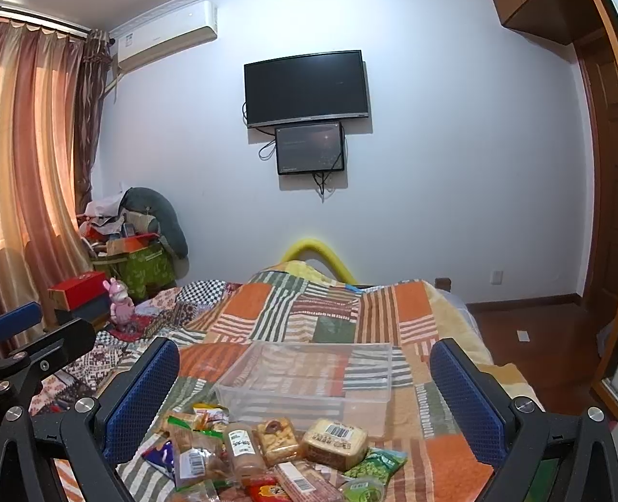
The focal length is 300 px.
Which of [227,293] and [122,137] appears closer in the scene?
[227,293]

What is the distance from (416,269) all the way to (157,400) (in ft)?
6.139

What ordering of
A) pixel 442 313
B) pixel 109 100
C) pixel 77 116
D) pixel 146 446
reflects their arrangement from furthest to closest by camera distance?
pixel 109 100
pixel 77 116
pixel 442 313
pixel 146 446

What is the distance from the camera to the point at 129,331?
1057 millimetres

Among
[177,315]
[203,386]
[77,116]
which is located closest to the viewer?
[203,386]

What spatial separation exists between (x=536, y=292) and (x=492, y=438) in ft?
7.673

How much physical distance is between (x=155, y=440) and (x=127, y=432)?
1.346 feet

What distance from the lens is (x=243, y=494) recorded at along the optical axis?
0.254 metres

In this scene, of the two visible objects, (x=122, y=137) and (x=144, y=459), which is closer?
(x=144, y=459)

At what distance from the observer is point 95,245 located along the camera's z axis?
1.608 metres

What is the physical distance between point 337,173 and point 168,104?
1.313 meters

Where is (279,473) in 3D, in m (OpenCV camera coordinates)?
(-0.033, 0.250, 0.265)

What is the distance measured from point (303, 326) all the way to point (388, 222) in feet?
3.765

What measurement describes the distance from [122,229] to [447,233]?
2.091 meters

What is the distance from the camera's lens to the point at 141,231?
1.743m

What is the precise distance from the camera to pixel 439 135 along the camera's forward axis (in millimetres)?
1588

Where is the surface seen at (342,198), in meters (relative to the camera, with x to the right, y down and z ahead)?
(0.199, -0.314, 1.767)

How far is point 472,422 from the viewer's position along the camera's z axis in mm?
74

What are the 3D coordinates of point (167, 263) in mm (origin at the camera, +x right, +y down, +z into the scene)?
(-980, 80, 1901)

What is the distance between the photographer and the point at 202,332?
803 mm

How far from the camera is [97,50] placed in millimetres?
1509

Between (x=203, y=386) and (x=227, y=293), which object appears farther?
(x=227, y=293)

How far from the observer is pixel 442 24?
1.383 m
